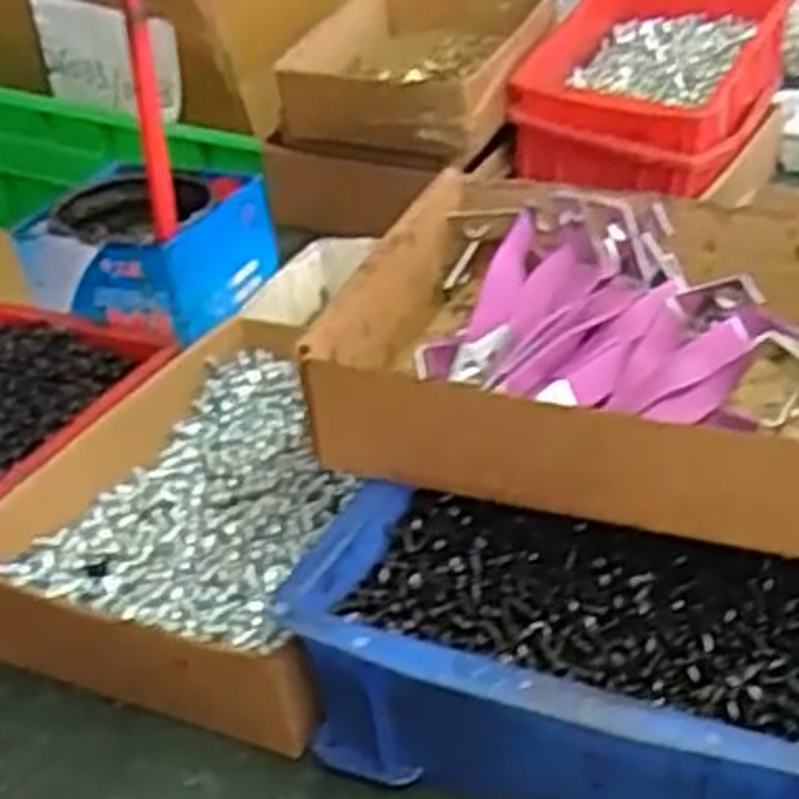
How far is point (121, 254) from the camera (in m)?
0.62
